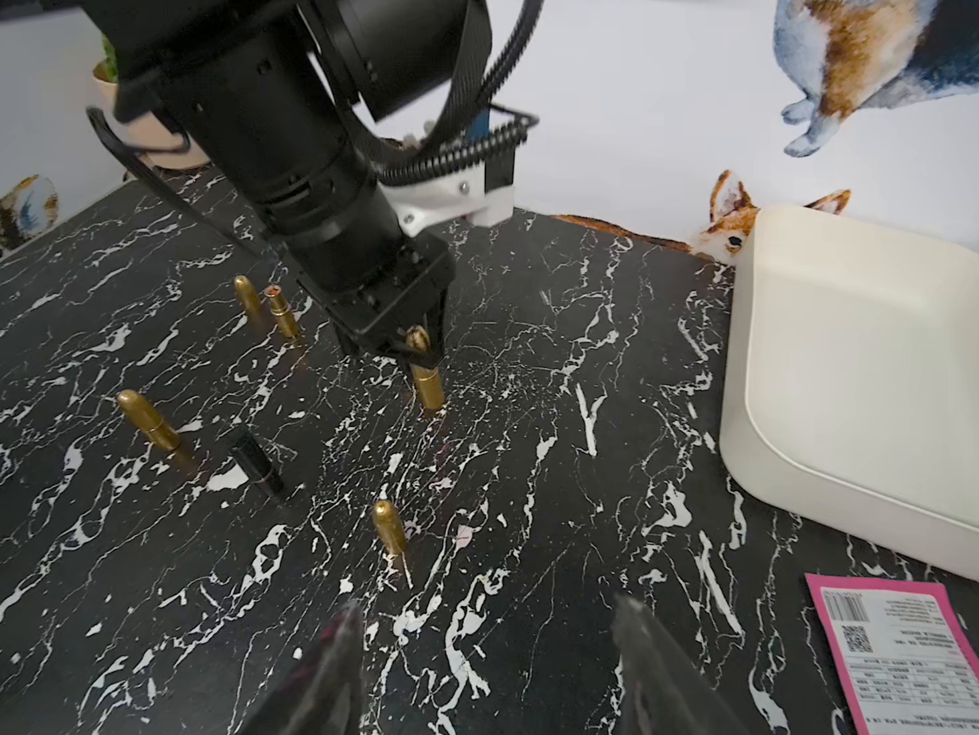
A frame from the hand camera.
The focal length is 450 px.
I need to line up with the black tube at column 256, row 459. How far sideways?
7.5 inches to the left.

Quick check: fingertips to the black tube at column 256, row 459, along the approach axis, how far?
Approx. 8.8 inches.

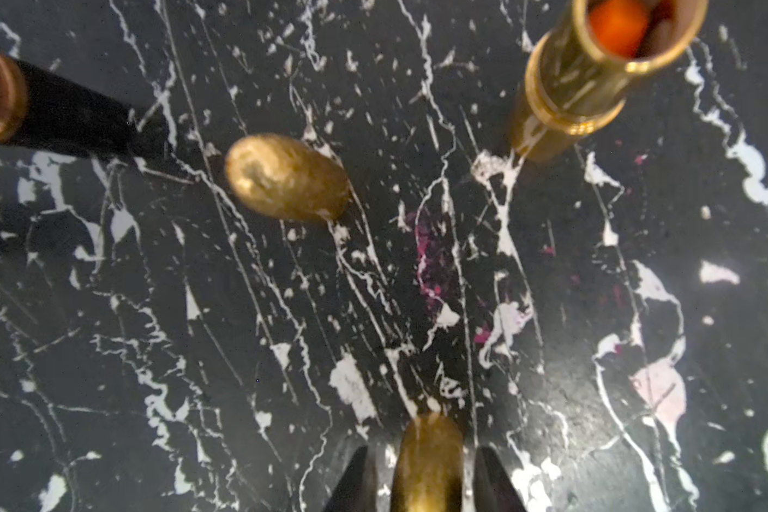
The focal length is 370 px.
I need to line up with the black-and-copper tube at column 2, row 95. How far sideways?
3.9 inches to the left.

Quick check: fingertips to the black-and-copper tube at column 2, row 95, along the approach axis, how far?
Approx. 1.2 inches.

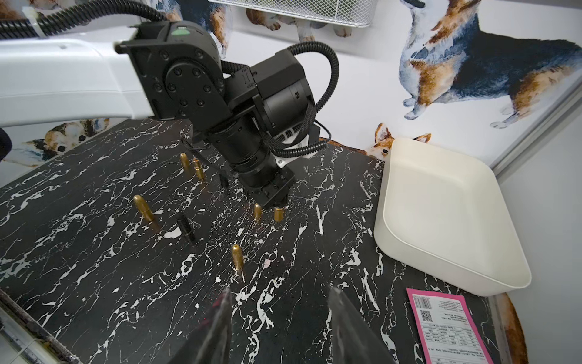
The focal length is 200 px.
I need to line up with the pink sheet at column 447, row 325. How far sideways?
11.5 inches to the right.

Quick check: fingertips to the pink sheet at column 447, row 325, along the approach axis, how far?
Approx. 6.3 inches.

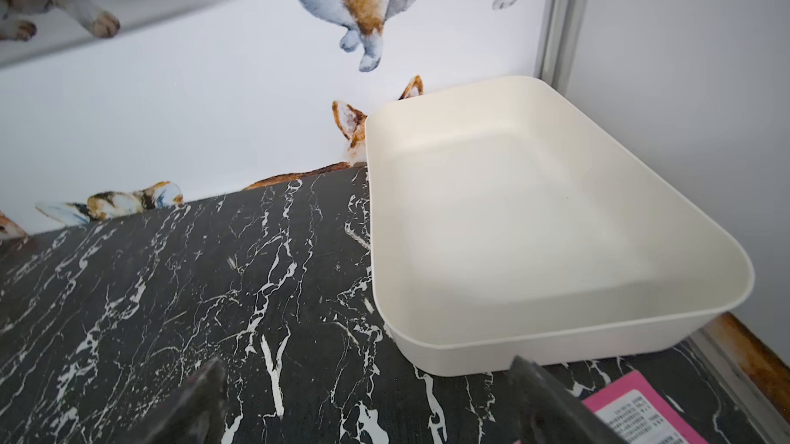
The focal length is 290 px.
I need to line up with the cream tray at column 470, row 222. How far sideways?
4.6 inches to the right.

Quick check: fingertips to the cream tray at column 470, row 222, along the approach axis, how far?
Approx. 9.5 inches.

